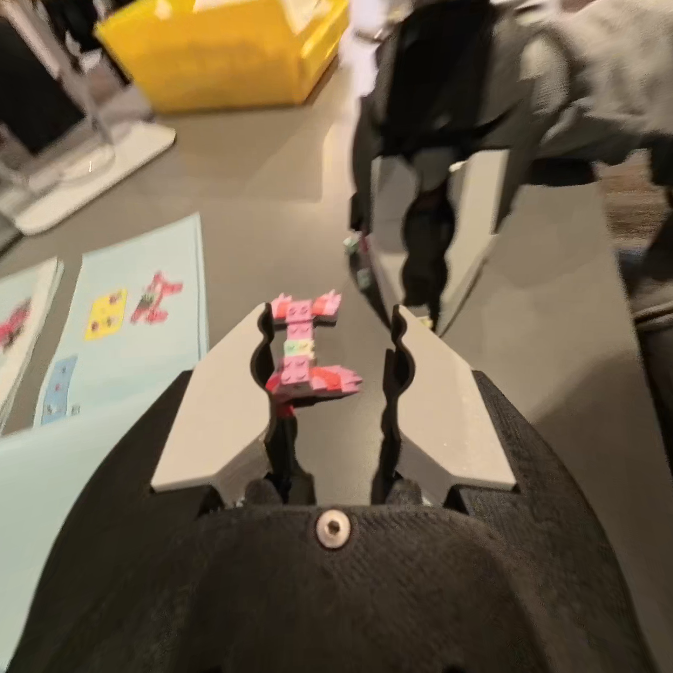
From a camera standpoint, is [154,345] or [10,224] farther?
[10,224]

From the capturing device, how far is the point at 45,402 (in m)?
0.20

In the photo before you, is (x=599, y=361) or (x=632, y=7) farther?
(x=632, y=7)

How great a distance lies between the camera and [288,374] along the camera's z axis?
15.0 centimetres

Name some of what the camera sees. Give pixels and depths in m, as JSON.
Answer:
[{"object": "yellow bin", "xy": [225, 54], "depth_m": 0.361}, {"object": "dark grey table", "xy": [510, 364], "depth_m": 0.165}, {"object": "open light-blue instruction booklet", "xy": [138, 327], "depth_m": 0.228}]

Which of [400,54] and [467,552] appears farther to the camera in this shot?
[400,54]

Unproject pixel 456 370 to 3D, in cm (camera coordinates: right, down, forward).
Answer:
(3.9, 1.1, 9.2)

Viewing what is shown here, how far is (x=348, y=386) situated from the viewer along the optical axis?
6.65 inches

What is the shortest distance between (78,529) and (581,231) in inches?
11.58

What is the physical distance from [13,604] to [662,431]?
33.7 centimetres

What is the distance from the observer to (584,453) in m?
0.14

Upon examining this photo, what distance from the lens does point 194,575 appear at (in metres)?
0.04

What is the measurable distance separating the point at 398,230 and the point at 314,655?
167 mm

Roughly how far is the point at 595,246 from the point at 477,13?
158 millimetres

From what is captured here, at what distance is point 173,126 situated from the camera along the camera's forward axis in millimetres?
433

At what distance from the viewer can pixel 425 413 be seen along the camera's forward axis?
0.08 meters

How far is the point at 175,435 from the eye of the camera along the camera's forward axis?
71 millimetres

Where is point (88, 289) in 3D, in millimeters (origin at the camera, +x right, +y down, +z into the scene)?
(-232, -44, 265)
